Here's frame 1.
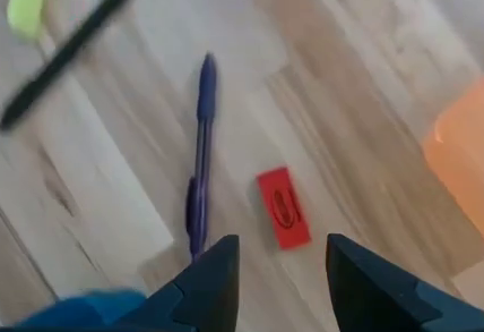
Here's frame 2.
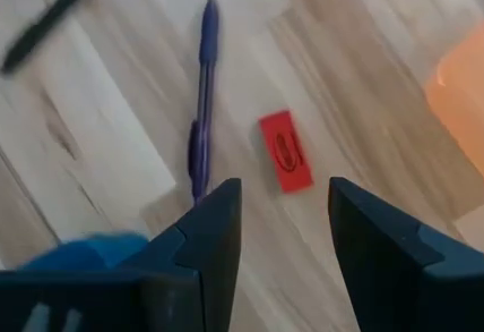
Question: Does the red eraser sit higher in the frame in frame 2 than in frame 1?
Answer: yes

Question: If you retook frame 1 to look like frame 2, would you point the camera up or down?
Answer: down

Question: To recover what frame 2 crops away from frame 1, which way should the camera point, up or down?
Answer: up

